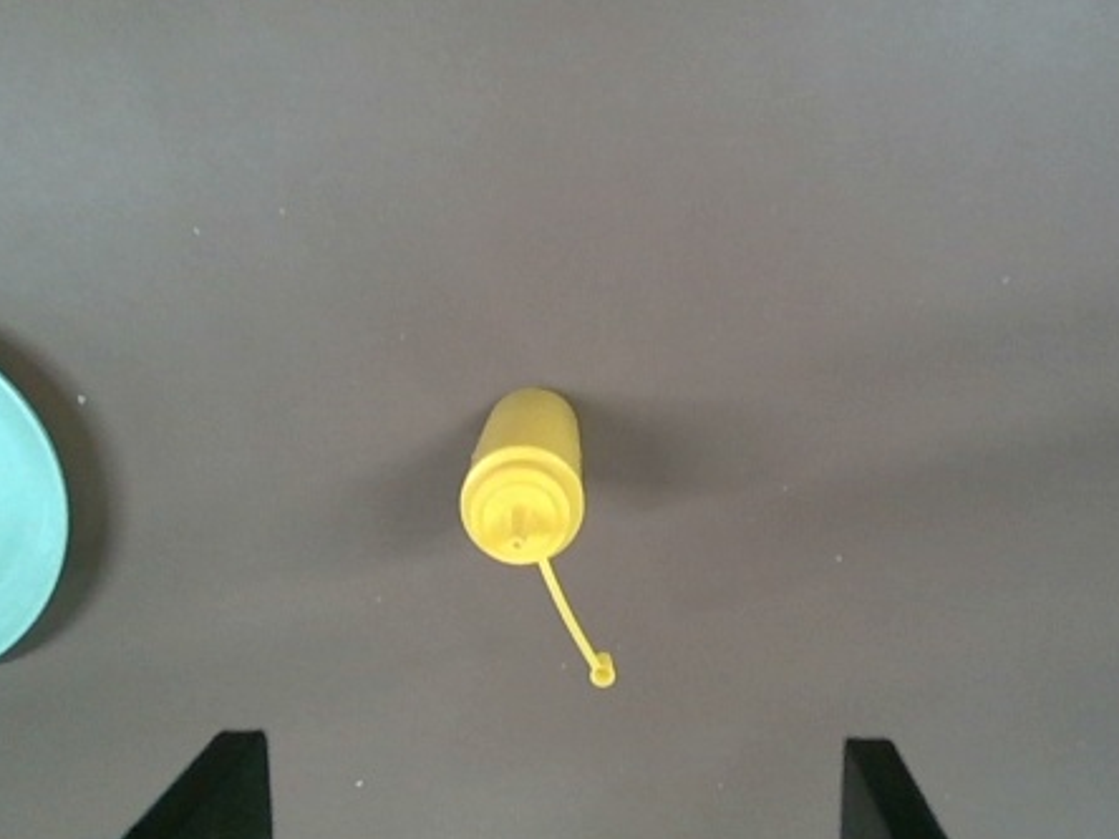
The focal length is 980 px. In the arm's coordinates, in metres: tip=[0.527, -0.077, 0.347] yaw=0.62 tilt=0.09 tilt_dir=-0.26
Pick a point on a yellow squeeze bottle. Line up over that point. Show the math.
Yellow squeeze bottle: pixel (525, 482)
Going straight down, the gripper lands at: (563, 450)
Gap right in the picture: about -0.014 m
Gap up in the picture: about -0.006 m
Picture right, in the arm's axes = (cos(yaw), sin(yaw)) = (cos(0.62), sin(0.62)) = (0.814, 0.581)
Picture up, in the arm's axes = (-sin(yaw), cos(yaw)) = (-0.581, 0.814)
Move = gap right * picture right + gap up * picture up = -0.014 * (0.814, 0.581) + (-0.006) * (-0.581, 0.814) = (-0.008, -0.013) m
Target = tip + move = (0.527, -0.077) + (-0.008, -0.013) = (0.519, -0.090) m
Length of the move = sqrt((-0.008)^2 + (-0.013)^2) = 0.015 m
Lined up to begin with (within 0.02 m)? 0.015 < 0.02, so yes
